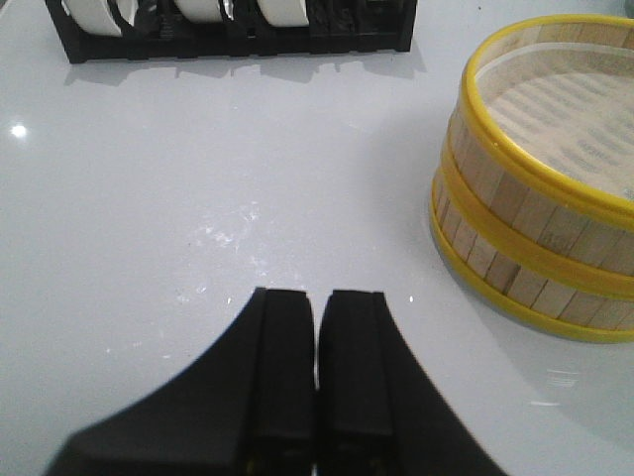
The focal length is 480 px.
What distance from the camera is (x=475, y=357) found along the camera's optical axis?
0.34 meters

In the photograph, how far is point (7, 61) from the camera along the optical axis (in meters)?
0.58

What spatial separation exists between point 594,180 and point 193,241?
0.974 ft

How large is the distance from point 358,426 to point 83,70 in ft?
1.95

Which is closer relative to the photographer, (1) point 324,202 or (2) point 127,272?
(2) point 127,272

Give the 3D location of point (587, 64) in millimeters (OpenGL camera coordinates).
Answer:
(220, 123, -400)

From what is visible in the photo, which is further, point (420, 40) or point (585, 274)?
point (420, 40)

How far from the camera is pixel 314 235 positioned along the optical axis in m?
0.41

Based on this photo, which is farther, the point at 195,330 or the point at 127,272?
the point at 127,272

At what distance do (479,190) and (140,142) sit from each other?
1.081 feet

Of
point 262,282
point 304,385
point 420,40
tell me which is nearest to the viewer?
point 304,385

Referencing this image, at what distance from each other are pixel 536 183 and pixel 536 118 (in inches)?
4.25

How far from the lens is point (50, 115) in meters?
0.51

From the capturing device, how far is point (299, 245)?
1.305 feet

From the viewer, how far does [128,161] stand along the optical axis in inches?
18.23

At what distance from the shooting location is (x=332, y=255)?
0.39 m

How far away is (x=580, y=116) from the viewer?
36.3cm

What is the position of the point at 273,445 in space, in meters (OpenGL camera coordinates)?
(-0.007, -0.034, -0.073)

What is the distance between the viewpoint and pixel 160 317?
35.4 centimetres

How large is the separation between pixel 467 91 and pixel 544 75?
117 millimetres

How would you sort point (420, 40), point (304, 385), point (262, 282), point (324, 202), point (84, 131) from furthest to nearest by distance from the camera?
point (420, 40)
point (84, 131)
point (324, 202)
point (262, 282)
point (304, 385)

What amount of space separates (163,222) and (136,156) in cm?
9.5

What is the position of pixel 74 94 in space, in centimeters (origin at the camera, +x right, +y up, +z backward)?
(-26.5, 13.2, -53.4)
